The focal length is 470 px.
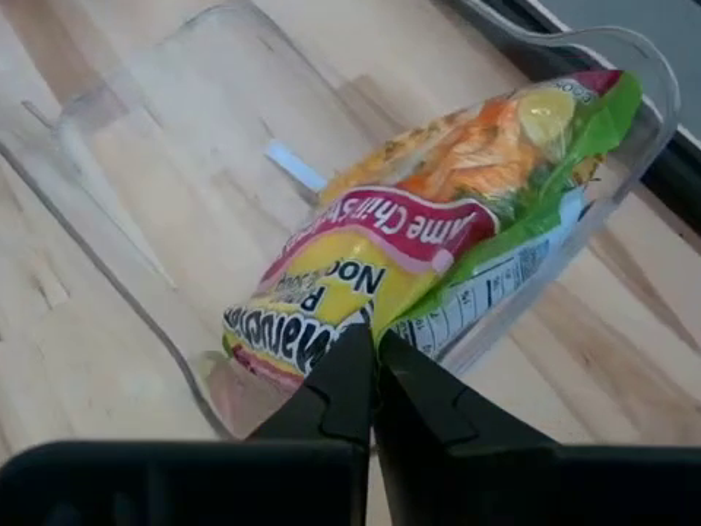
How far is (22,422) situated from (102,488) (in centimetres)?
22.1

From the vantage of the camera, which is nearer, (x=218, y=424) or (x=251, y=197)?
(x=218, y=424)

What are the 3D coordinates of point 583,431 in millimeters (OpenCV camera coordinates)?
(103, 75, 213)

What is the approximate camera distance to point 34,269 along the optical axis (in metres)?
0.228

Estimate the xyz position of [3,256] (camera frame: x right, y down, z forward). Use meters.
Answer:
(-0.176, -0.003, 0.230)

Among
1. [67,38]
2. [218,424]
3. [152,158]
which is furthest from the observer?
[67,38]

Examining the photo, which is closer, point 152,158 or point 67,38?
point 152,158

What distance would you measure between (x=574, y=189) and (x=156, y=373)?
0.186 metres

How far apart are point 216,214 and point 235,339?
0.102 meters

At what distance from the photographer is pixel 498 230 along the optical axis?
119mm

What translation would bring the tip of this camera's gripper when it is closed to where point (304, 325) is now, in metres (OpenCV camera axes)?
(-0.018, -0.002, 0.018)

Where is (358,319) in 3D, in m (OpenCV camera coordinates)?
(0.002, 0.014, 0.117)

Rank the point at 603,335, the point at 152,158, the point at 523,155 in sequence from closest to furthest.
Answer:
the point at 523,155 → the point at 603,335 → the point at 152,158

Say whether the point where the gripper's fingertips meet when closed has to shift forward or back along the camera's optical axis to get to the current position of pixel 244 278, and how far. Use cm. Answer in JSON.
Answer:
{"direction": "forward", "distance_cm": 12.1}

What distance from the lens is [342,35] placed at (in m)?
0.283

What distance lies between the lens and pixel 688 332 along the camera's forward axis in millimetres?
229

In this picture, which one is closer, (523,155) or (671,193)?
(523,155)

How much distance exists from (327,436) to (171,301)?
186 mm

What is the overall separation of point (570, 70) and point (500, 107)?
16.7 centimetres

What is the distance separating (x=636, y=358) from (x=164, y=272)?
0.748 feet

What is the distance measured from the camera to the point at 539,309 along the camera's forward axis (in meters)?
0.231

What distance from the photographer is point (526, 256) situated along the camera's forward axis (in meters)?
0.122

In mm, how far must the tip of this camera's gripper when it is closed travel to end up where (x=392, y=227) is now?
34

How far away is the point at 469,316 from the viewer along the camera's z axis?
0.119 m

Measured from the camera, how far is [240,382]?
0.702 ft

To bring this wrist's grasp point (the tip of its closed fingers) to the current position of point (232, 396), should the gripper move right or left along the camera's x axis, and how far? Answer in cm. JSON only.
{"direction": "left", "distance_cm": 5.9}

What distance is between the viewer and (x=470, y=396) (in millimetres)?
71
